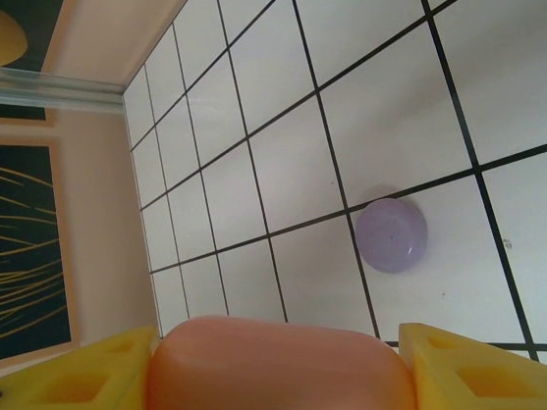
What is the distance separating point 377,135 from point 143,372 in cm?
23.2

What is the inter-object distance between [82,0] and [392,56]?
416 mm

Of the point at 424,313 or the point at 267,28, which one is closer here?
the point at 424,313

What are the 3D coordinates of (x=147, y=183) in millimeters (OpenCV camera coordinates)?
(-191, -32, 587)

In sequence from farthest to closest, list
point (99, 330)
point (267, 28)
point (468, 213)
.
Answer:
point (99, 330)
point (267, 28)
point (468, 213)

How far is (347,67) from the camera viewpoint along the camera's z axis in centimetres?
28.8

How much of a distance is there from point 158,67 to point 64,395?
53.0 centimetres

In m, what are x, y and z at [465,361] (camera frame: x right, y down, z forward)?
(0.036, 0.029, 0.072)

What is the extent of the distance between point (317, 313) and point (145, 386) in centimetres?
26.1

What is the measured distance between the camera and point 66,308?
57.9 cm

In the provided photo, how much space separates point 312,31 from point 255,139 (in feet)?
0.367

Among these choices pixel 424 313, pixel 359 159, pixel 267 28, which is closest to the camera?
pixel 424 313

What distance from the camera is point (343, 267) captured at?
303 millimetres

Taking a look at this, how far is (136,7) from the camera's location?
1.663 feet

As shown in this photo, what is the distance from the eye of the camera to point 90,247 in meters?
0.619

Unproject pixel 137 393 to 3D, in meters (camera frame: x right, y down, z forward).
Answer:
(-0.027, 0.038, 0.077)

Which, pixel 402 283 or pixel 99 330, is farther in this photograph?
pixel 99 330

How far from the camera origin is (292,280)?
0.350 metres

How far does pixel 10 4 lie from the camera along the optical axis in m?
0.460

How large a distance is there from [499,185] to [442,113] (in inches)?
2.16

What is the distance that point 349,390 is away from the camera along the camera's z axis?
0.078 m

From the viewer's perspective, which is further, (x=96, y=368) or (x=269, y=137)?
(x=269, y=137)

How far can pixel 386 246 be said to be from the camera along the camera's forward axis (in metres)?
0.250
